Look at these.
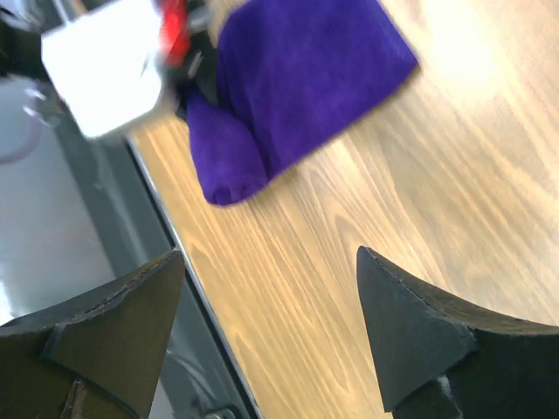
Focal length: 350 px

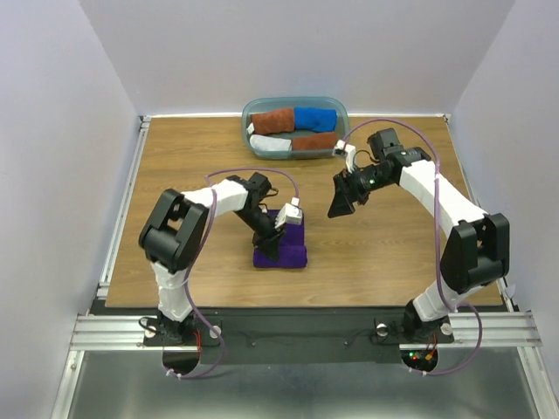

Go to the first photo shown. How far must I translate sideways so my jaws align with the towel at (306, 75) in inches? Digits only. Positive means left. -1.1
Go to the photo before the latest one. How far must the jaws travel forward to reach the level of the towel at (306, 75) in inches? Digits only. 7.5
